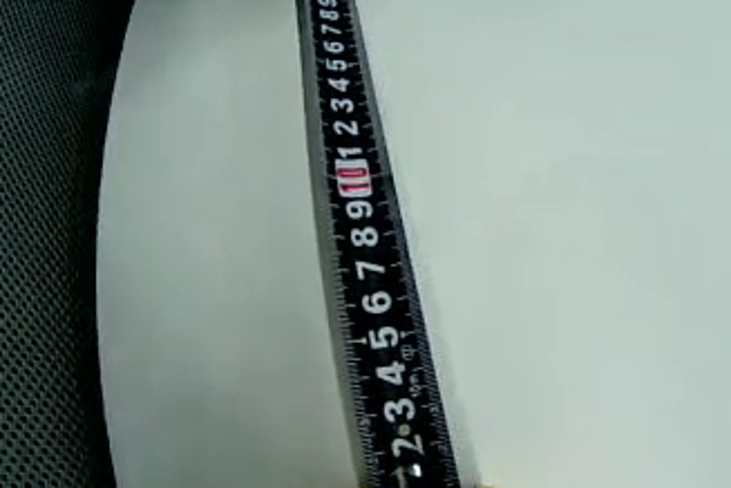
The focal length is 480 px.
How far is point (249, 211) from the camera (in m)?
0.15
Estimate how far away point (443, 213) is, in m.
0.15
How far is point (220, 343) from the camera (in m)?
0.14
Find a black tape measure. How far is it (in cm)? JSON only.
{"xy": [394, 392], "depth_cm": 12.4}
